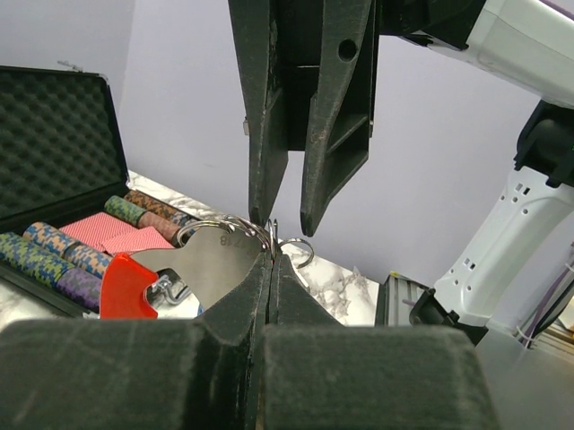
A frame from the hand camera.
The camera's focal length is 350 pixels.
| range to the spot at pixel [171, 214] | 63 cm |
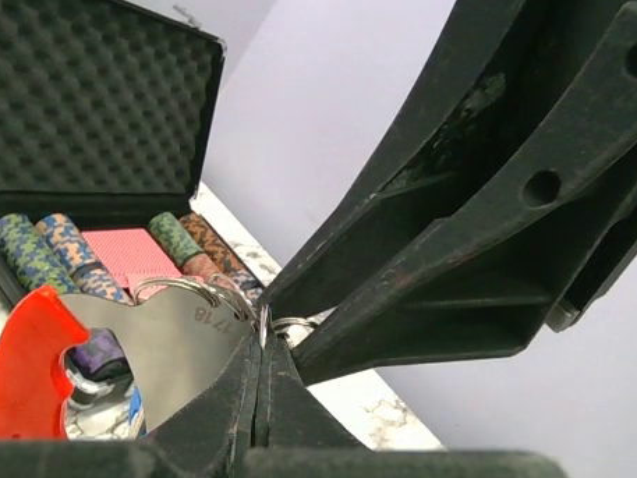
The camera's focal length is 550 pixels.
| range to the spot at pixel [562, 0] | 14 cm |
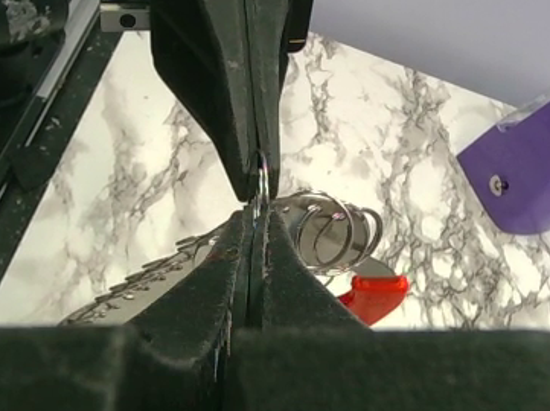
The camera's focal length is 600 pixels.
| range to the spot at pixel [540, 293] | 60 cm |
